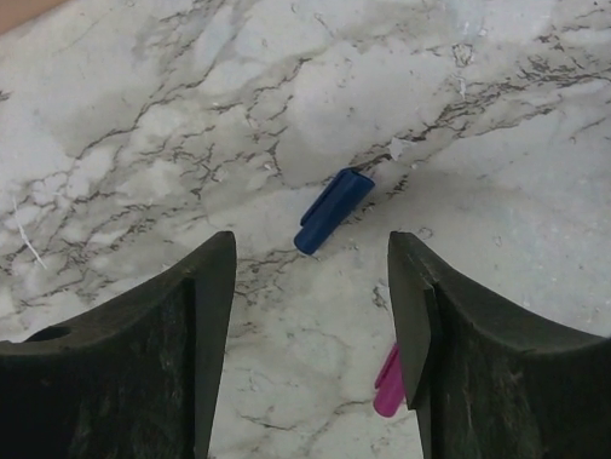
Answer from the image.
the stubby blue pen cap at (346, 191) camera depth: 7 in.
